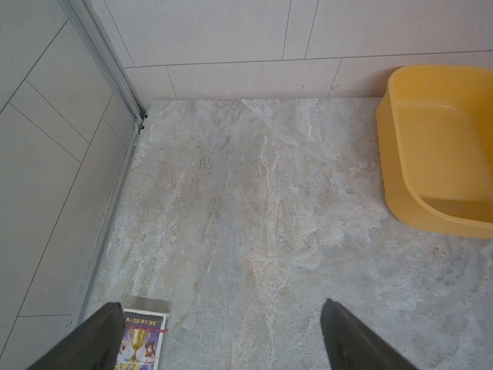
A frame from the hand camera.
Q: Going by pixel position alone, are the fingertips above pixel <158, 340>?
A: yes
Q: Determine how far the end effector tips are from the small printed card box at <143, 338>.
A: 22.2 cm
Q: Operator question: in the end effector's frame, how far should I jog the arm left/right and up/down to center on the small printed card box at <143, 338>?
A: 9.7 cm to the left; 17.9 cm down
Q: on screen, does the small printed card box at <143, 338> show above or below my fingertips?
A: below
